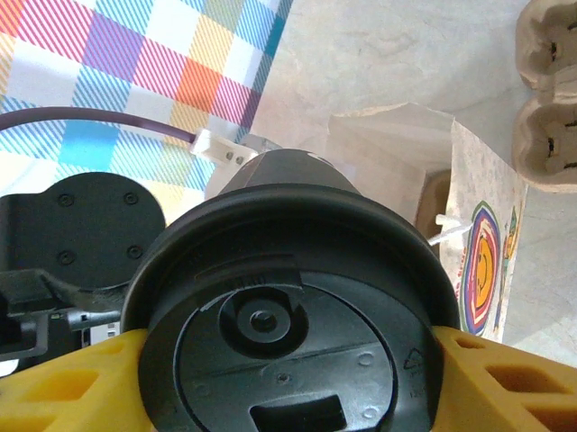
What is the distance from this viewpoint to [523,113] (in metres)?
0.383

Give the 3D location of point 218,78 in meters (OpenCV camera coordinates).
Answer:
(-0.142, -0.300, 0.764)

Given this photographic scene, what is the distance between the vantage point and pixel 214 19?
0.710m

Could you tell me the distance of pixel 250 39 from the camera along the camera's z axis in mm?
781

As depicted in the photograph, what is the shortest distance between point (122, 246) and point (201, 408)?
4.00 inches

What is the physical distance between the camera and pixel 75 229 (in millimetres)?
155

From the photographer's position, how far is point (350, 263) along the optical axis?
0.071 m

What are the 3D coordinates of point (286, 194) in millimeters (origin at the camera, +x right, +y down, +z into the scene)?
(0, -5, 76)

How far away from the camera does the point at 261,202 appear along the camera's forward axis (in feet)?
0.249

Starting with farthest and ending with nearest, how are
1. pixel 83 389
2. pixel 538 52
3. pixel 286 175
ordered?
pixel 538 52 → pixel 286 175 → pixel 83 389

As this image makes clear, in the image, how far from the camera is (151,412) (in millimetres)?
81

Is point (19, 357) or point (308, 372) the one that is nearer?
point (308, 372)

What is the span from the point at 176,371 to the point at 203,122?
0.759 m

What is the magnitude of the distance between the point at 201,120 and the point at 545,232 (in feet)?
2.131

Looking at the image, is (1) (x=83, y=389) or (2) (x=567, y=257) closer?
(1) (x=83, y=389)

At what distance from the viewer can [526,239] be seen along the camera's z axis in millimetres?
422

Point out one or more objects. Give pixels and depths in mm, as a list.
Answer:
- takeout coffee (287, 315): 74 mm

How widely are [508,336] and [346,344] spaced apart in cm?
44.9
